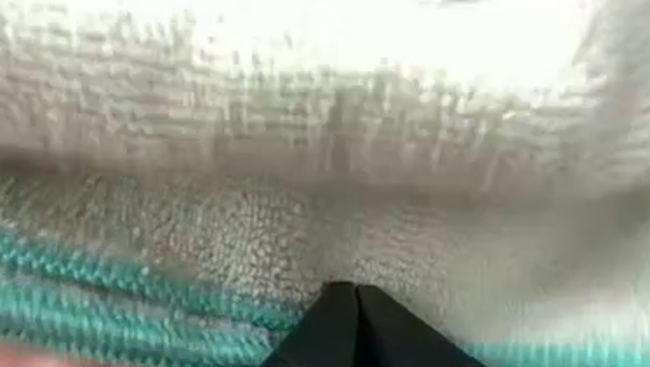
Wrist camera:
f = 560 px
viewer distance to pixel x=395, y=225 (mm) ... 115
distance from camera to pixel x=265, y=166 (mm) ... 108
pixel x=518, y=70 camera depth (mm) ... 102
pixel x=560, y=86 depth (mm) ... 101
